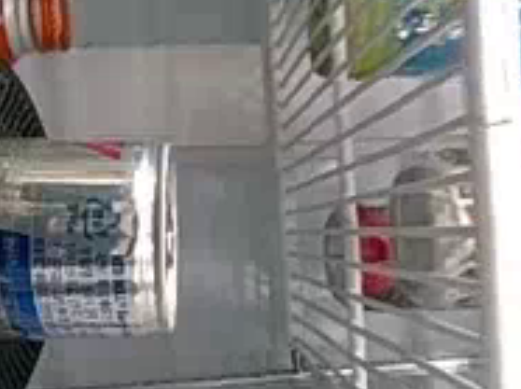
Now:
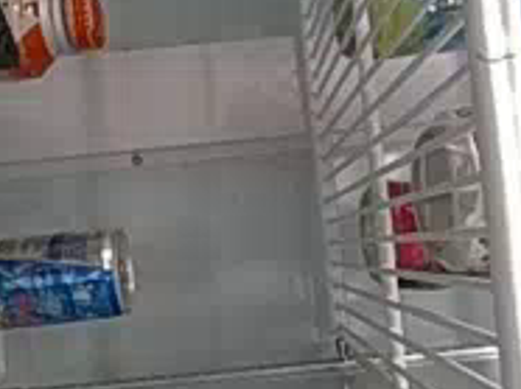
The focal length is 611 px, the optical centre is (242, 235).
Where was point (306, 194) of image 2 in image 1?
[265, 199]
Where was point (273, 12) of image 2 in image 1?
[239, 15]
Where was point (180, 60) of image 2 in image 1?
[145, 60]
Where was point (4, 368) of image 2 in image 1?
out of view
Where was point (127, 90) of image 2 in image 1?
[88, 88]
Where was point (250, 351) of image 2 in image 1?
[204, 359]
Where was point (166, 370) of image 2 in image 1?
[118, 377]
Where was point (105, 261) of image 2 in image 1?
hidden
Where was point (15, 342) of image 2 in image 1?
out of view
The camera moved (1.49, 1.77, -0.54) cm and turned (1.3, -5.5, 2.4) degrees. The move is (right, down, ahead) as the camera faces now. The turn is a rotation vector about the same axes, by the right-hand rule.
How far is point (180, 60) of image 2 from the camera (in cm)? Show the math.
In image 1: (145, 60)
Lens distortion: small
With the camera's turn undone = (145, 60) rotated by (-1.3, 5.5, -2.4) degrees = (198, 80)
Disparity in y = 80 - 60 = 20 px
Pixels from centre = 80 - 235 = -155 px
Depth = (focal length * move down - pixels from centre * move ahead) / disparity = (611 * 1.77 - (-155) * (-0.54)) / 20 = (1081.47 - 83.7) / 20 = 997.77 / 20 = 49.9 cm
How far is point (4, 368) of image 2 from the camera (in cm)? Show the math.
In image 1: out of view, so can't triangulate
Depth by eye ~ 49.4 cm
